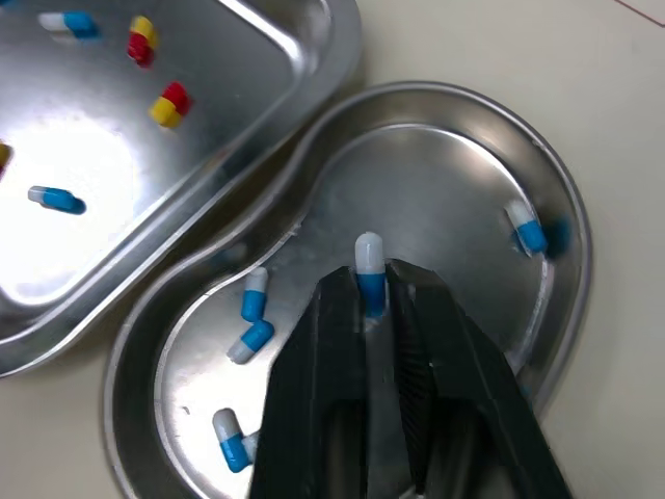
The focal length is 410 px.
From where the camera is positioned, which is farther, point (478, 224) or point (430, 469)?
point (478, 224)

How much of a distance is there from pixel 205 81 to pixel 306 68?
0.046 meters

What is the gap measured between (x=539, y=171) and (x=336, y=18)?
0.099 metres

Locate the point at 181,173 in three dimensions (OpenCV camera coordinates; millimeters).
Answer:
(-63, -32, 169)

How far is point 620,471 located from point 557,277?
6.3cm

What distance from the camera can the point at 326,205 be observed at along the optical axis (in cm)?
15.7

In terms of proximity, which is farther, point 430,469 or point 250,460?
point 250,460

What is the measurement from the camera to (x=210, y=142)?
172 millimetres

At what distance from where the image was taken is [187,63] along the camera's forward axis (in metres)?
0.186

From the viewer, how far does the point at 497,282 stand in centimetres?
14.7

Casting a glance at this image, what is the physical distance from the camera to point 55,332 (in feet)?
0.421

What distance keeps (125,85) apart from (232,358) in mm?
134

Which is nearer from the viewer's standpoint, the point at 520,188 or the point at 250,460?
the point at 250,460

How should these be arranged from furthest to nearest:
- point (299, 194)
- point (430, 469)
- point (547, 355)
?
point (299, 194) → point (547, 355) → point (430, 469)

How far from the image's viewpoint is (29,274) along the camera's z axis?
15.6cm

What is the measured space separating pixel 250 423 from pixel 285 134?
0.099 meters

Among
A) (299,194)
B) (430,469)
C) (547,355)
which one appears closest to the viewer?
(430,469)

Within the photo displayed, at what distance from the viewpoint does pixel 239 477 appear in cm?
13.0

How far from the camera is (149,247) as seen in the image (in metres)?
0.134

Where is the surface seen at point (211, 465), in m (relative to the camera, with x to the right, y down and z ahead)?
(-0.040, 0.070, 0.132)

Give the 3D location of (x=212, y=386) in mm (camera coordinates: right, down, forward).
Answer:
(-41, 46, 138)

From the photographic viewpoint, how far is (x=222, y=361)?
0.141m

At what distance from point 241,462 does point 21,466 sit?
7.3 centimetres
